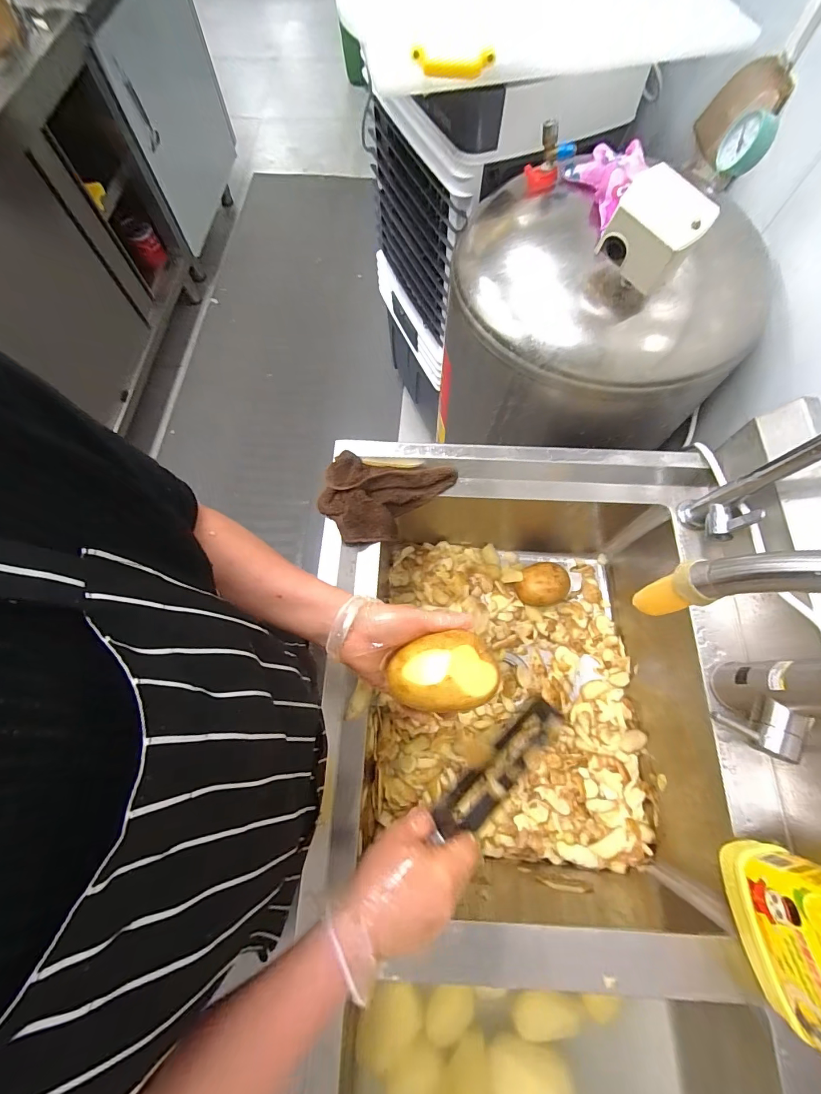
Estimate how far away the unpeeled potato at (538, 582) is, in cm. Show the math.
Edges: (513, 587), (570, 587)
Actual size ≈ 10.5 cm
Apparent size = 570 - 513 = 57 px
Focal length ≈ 400 px
Depth = focal length · actual size / apparent size = 400 · 10.5 / 57 = 73.7 cm
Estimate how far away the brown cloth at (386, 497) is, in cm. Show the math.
Edges: (324, 481), (457, 481)
Actual size ≈ 19.0 cm
Apparent size = 457 - 324 = 133 px
Depth = focal length · actual size / apparent size = 400 · 19.0 / 133 = 57.1 cm
